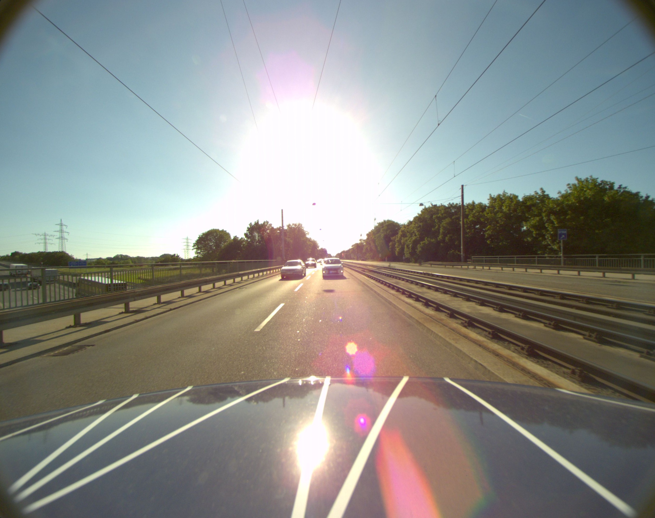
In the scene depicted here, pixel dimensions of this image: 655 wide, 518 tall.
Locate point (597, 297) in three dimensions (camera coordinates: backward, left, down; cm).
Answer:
(-829, -969, 128)

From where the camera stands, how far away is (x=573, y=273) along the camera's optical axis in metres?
17.2

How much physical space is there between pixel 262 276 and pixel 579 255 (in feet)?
91.6

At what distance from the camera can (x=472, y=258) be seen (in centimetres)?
3355

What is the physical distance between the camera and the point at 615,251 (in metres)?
18.0

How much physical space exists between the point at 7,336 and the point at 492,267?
3341 cm

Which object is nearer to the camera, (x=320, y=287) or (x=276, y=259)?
(x=320, y=287)

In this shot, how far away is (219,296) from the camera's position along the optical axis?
10.8 metres

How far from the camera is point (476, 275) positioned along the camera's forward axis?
17653 mm

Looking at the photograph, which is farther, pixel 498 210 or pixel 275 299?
pixel 498 210

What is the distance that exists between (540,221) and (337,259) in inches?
814

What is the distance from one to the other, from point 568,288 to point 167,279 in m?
20.5

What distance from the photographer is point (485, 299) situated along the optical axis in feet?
24.8

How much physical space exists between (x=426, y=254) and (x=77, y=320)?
160 feet

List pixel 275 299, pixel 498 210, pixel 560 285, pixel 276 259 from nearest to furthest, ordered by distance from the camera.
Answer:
pixel 275 299, pixel 560 285, pixel 498 210, pixel 276 259

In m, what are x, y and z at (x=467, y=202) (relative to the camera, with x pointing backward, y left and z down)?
(-41.25, -24.86, -10.53)

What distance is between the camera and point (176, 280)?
560 inches

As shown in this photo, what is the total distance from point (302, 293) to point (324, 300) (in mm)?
2039

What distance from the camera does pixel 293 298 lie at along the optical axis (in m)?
9.56

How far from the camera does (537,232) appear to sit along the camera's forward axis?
23.1 metres

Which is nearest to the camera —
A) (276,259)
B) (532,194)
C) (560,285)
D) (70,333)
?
(70,333)

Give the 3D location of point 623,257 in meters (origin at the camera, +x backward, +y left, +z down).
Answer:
(-17.67, -22.60, -0.31)
